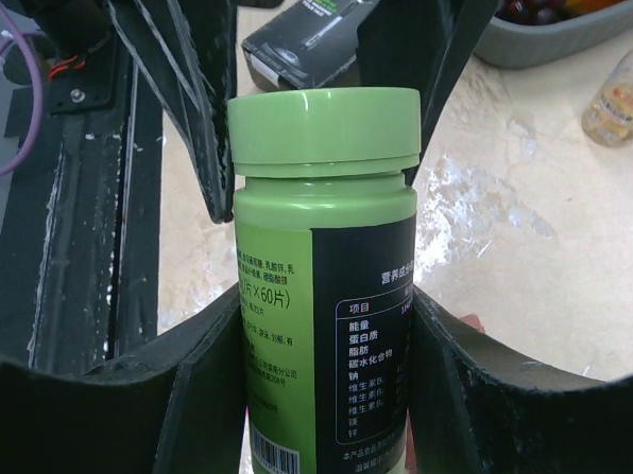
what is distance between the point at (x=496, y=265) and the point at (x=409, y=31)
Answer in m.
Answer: Roughly 0.237 m.
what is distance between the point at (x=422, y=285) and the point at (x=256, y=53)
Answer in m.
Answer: Roughly 0.255 m.
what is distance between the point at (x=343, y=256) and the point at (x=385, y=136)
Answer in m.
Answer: Roughly 0.028 m.
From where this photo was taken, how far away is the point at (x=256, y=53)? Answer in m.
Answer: Roughly 0.384 m.
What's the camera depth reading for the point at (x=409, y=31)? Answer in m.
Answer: Roughly 0.147 m.
